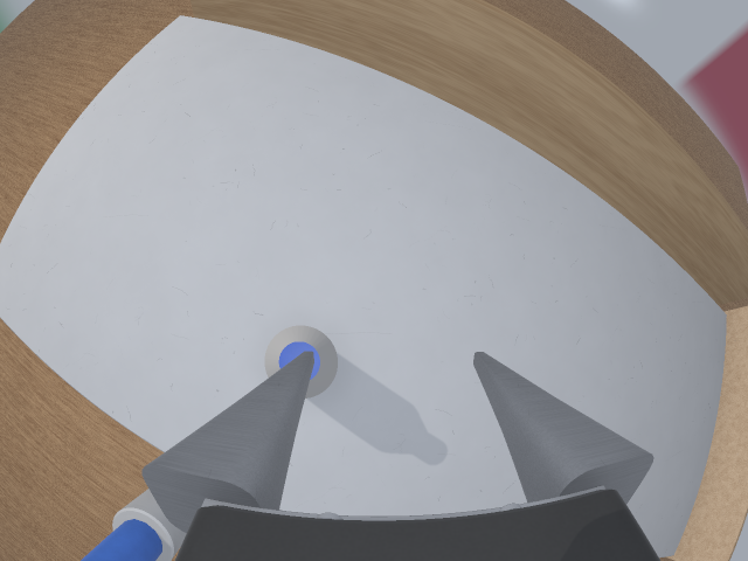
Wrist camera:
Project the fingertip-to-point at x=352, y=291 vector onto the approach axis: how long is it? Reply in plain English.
About 271 mm, forward only.
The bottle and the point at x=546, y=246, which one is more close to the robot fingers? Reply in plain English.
The bottle, it's closer.
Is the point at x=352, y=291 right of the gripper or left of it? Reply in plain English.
Left!
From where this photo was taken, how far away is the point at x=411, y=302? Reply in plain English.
Its depth is about 424 mm.
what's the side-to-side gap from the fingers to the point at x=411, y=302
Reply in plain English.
It's 39 mm right.
